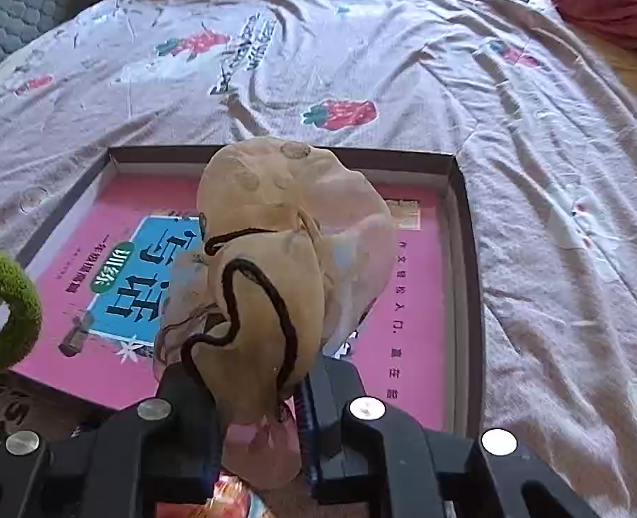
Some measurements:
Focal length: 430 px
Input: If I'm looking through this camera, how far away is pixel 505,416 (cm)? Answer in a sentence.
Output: That's 20.1 cm.
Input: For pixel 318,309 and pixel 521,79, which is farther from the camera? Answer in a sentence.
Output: Pixel 521,79, it's more distant.
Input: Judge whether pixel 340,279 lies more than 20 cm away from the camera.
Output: nope
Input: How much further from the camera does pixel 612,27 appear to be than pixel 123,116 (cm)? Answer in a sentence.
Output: Pixel 612,27 is farther by 9.2 cm.
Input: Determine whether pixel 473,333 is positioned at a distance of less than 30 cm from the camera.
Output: yep
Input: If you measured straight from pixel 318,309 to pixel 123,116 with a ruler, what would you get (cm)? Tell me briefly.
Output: Around 44.0 cm, point to point.
